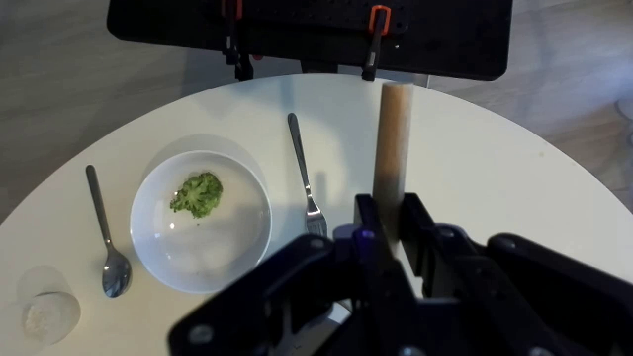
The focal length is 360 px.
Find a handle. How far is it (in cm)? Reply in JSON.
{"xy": [91, 172], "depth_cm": 51.6}
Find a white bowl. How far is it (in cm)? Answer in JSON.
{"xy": [196, 252], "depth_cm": 49.5}
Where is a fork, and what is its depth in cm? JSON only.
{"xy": [315, 219], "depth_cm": 50.3}
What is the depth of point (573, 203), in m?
0.504
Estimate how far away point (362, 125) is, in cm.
51.6
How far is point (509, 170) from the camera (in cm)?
50.8
